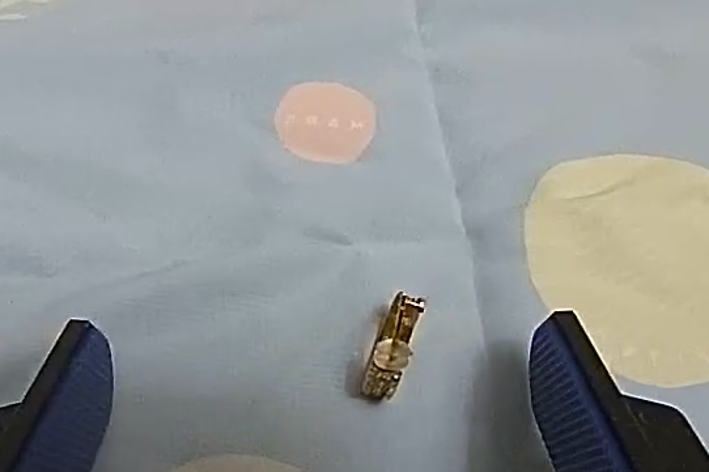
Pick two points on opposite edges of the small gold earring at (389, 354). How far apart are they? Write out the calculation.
Physical span ≈ 1.8 cm
Edge pixels: (372, 401), (411, 295)
Apparent span = √((411 - 372)² + (401 - 295)²) = 113 px
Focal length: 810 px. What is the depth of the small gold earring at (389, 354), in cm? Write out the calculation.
Depth = focal length · physical span / apparent span = 810 · 1.8 / 113 = 12.9 cm
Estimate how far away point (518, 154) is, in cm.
15.5
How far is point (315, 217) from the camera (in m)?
0.144
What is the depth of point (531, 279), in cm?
14.0
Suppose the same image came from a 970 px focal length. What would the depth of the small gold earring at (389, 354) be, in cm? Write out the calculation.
Depth = focal length · physical span / apparent span = 970 · 1.8 / 113 = 15.5 cm
